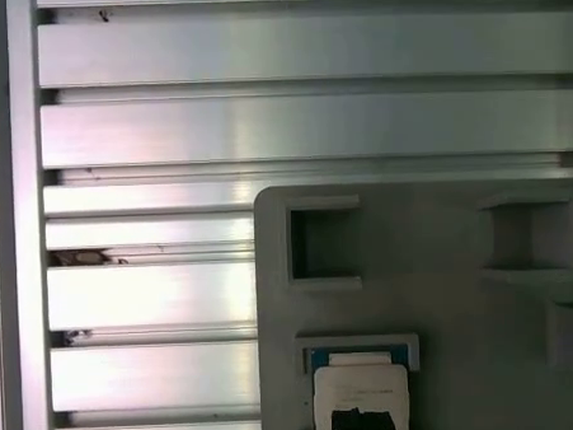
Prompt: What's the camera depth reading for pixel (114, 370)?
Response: 25.2 centimetres

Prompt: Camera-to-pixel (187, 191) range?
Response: 25.3 centimetres

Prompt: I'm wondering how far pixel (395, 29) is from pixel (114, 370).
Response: 21.9 centimetres

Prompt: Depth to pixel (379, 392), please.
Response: 22.1 centimetres

